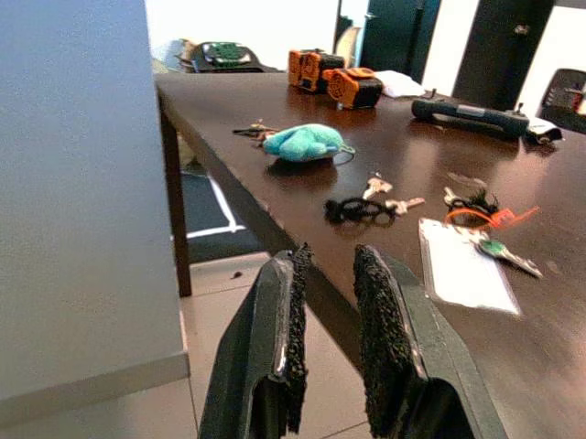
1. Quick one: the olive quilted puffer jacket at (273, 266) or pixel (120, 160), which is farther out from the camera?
not found
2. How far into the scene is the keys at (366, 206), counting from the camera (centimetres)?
36.6
